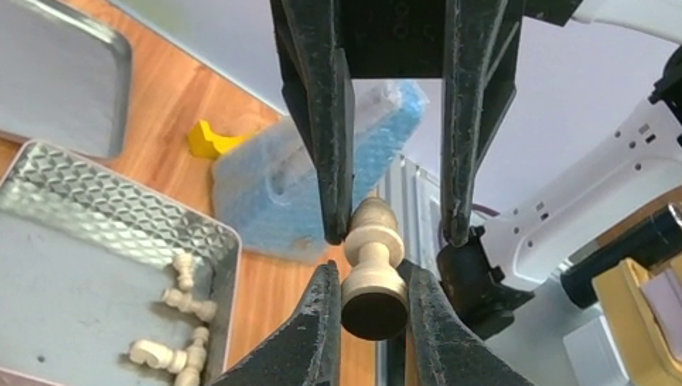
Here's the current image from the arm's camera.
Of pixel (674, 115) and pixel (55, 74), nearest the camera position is pixel (674, 115).
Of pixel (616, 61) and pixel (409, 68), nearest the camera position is pixel (409, 68).
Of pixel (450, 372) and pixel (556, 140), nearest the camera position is pixel (450, 372).
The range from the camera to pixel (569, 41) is 0.755m.
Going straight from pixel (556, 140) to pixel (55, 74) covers 0.633m.
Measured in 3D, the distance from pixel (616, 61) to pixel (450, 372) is 0.784m.
